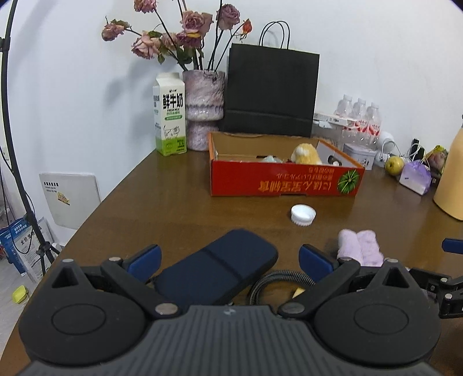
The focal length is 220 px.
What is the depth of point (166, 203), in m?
0.370
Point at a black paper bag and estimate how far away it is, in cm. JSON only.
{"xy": [272, 92], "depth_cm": 54.7}
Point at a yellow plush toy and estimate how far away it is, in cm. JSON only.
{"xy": [306, 154], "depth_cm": 43.4}
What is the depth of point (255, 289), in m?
0.208
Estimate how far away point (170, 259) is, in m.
0.255
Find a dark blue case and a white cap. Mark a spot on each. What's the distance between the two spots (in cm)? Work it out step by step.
Dark blue case: at (220, 270), depth ≈ 20.7 cm
White cap: at (303, 215), depth ≈ 33.1 cm
Offset across the image ≈ 13.4 cm
Depth offset = 33.1 - 20.7 = 12.4 cm
Straight-line distance = sqrt(offset across the image^2 + depth offset^2) = sqrt(13.4^2 + 12.4^2) = 18.3 cm
